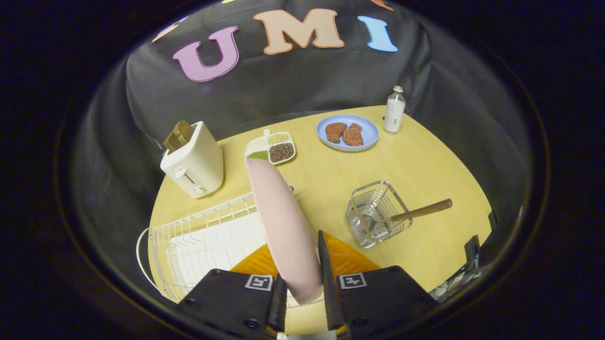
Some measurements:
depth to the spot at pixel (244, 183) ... 411 mm
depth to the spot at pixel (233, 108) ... 603 mm
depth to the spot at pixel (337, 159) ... 441 mm
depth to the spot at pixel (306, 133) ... 552 mm
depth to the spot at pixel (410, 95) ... 705 mm
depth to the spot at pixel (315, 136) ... 534 mm
